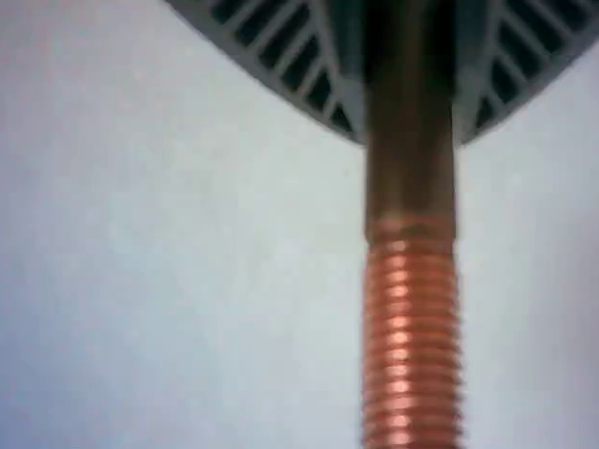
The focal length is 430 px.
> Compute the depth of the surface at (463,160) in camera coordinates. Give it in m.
0.167
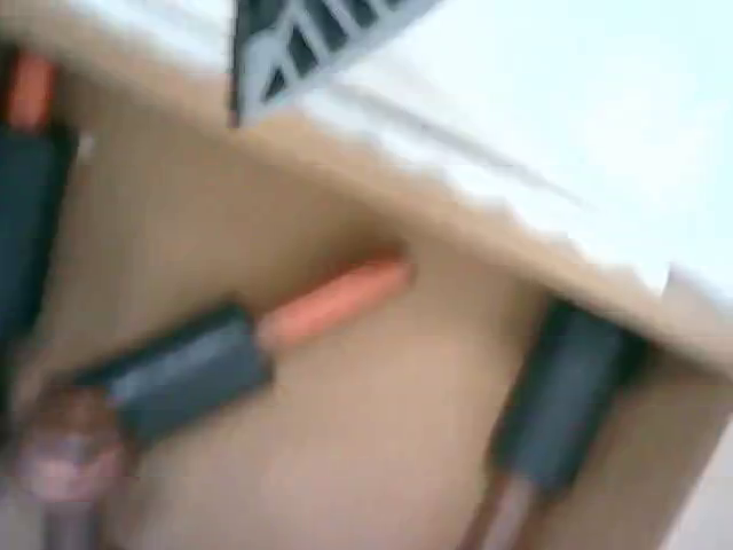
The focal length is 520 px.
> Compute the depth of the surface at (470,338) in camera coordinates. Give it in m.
0.210
